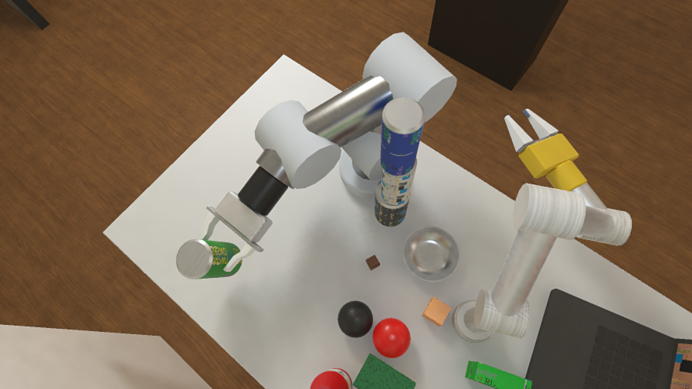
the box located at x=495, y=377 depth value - 66.2 centimeters.
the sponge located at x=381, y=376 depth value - 70.4 centimeters.
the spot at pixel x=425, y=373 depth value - 73.8 centimeters.
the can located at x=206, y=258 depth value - 65.1 centimeters.
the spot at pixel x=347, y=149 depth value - 75.0 centimeters.
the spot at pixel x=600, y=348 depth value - 72.4 centimeters.
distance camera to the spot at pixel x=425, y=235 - 82.1 centimeters.
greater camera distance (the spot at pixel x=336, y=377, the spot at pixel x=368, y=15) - The spot at pixel x=368, y=15.
